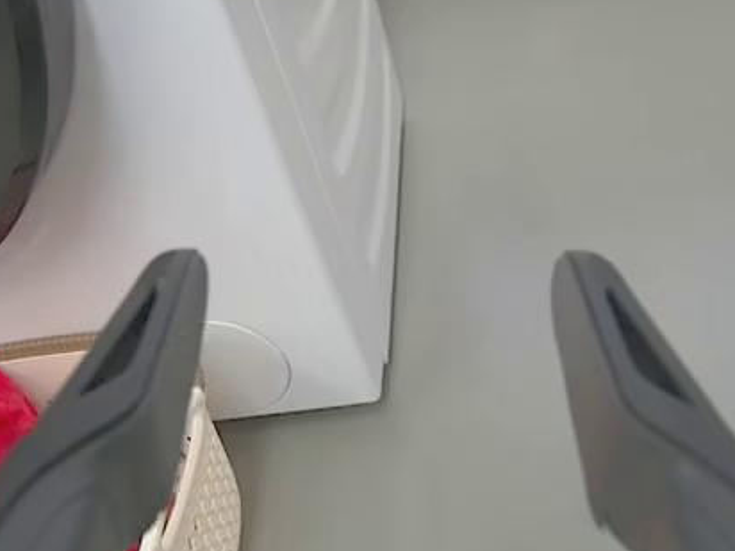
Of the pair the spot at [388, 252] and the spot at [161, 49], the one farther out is the spot at [388, 252].
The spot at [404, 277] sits 81.6 cm from the camera.
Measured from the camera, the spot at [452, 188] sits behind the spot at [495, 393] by 20.2 cm.
